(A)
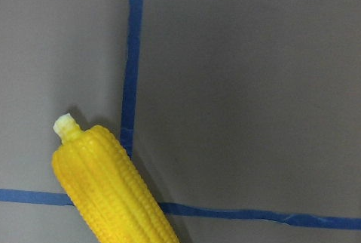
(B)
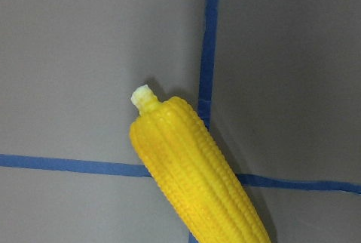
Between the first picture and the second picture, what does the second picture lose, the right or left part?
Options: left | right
right
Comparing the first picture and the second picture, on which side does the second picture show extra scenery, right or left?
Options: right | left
left
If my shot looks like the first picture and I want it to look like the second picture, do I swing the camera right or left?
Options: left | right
left
